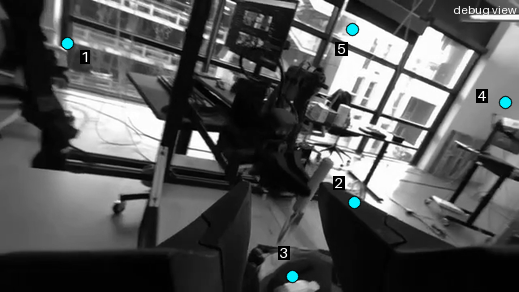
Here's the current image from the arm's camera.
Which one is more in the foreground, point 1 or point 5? point 1
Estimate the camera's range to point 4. about 4.56 metres
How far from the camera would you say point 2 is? about 0.08 metres
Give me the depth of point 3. about 0.39 metres
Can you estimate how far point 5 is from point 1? about 3.73 metres
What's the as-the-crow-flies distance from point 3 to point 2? about 0.35 metres
